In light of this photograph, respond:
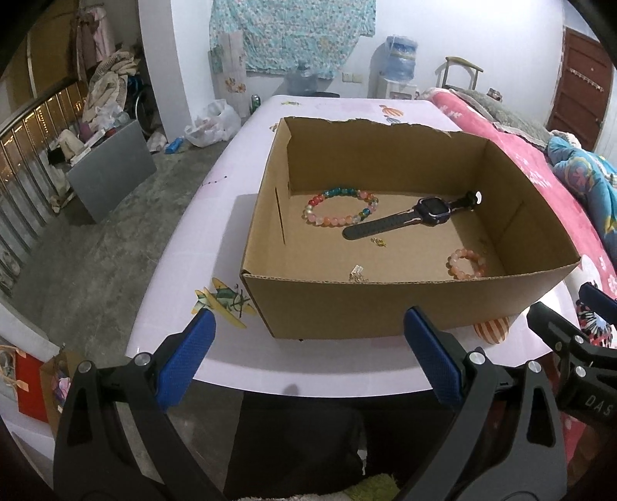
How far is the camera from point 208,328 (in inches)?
3.86

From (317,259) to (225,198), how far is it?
0.173 metres

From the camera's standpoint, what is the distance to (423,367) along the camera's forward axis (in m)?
0.080

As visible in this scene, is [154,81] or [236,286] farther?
[154,81]

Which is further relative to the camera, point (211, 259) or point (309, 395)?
point (211, 259)

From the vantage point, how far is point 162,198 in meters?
1.098

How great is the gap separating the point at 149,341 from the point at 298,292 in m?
0.194

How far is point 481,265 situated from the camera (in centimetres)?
24.6

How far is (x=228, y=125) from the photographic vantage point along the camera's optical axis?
147.5cm

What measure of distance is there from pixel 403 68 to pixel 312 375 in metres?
2.054

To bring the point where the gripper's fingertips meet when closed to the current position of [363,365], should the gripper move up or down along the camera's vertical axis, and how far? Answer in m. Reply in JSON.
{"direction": "down", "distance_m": 0.074}

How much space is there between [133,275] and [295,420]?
965 millimetres

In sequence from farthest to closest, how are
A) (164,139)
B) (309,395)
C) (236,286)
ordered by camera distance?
(164,139)
(236,286)
(309,395)

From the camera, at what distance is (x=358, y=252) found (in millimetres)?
265

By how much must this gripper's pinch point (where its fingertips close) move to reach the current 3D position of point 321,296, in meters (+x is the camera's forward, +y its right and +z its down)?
(0.001, 0.006, -0.005)

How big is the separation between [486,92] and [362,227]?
8.353 ft

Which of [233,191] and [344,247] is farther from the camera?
[233,191]

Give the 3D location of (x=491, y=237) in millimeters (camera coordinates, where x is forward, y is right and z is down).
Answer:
(270, 261, -10)

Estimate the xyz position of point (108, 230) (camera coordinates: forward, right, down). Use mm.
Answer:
(966, -1125, -79)

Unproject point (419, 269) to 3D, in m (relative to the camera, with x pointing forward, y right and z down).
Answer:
(0.247, 0.123, 0.028)

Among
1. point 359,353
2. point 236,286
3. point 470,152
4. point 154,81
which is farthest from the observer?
point 154,81

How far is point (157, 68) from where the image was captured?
40.74 inches

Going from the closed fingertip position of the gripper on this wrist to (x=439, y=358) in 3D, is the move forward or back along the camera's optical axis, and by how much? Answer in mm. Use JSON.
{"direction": "back", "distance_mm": 61}

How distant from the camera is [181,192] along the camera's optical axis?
1116 mm

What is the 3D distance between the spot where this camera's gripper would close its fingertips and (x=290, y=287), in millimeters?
17

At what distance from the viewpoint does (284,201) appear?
260mm

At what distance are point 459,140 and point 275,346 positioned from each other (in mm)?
343
